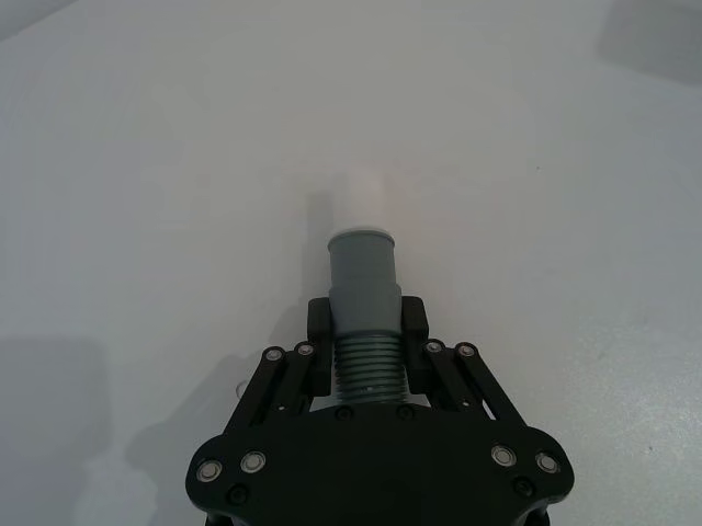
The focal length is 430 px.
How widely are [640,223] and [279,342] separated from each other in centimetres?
15.7

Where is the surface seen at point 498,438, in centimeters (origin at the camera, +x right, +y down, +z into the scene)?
(3.5, 4.1, 10.2)

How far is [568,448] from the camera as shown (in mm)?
147

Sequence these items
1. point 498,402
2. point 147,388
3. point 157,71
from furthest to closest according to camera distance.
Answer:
point 157,71 → point 147,388 → point 498,402

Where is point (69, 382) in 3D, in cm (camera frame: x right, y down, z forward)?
(-9.6, 4.0, 14.6)

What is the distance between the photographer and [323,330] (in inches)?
5.69

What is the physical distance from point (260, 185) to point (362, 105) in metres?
0.057

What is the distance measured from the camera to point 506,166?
0.183 m

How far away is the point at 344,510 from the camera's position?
3.32 inches

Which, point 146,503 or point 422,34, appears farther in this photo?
point 422,34

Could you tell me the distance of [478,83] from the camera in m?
0.198

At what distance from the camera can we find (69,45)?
19.0cm

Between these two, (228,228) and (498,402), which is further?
(228,228)

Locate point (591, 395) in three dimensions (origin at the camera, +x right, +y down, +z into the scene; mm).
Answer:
(87, 47, 154)

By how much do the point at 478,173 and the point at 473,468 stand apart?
4.82 inches

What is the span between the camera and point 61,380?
146 mm

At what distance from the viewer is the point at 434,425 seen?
104 millimetres

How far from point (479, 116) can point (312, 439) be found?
0.155m

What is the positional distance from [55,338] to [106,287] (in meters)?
0.024

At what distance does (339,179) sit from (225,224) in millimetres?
48

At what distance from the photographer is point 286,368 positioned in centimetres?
14.0

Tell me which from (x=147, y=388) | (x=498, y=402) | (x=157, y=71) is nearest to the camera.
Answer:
(x=498, y=402)

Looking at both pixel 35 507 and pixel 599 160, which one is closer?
pixel 35 507
